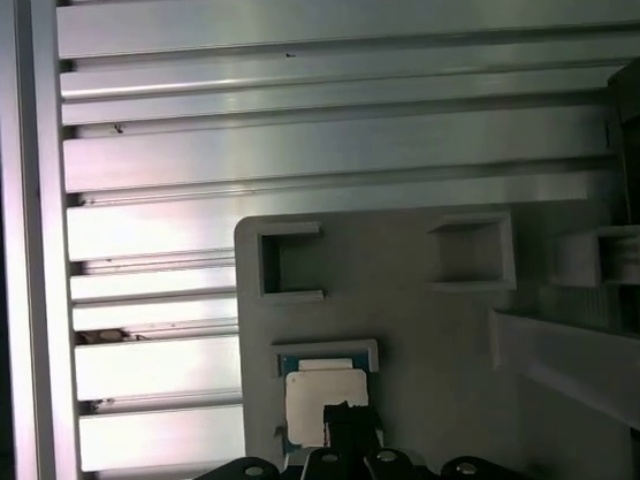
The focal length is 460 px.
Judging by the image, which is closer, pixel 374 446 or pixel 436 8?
pixel 374 446

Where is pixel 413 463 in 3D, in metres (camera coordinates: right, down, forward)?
(0.024, 0.057, 0.115)

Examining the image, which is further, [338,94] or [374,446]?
[338,94]

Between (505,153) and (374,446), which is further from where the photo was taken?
(505,153)

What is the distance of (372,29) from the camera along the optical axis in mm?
271

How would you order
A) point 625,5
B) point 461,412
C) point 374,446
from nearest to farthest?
point 374,446
point 461,412
point 625,5

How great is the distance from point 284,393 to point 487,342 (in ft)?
0.38

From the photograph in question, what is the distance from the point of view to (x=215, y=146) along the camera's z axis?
265mm

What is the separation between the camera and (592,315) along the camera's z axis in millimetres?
257

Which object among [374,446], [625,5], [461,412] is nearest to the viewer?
[374,446]

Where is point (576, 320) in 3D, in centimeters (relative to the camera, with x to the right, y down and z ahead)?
(14.7, 4.6, 25.7)

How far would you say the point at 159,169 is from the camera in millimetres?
264

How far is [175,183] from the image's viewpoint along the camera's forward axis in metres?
0.26

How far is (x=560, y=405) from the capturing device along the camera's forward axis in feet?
0.83

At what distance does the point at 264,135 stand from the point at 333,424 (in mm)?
174

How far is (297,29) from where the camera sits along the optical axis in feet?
0.89

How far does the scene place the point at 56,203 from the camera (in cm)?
26.2

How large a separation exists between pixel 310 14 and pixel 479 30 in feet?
0.33

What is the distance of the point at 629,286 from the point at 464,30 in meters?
0.17

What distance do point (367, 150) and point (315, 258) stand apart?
7.0cm

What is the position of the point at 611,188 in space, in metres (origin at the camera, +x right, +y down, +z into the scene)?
(0.172, -0.031, 0.265)

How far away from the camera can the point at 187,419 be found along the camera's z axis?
0.26m

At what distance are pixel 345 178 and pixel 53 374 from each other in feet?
0.66
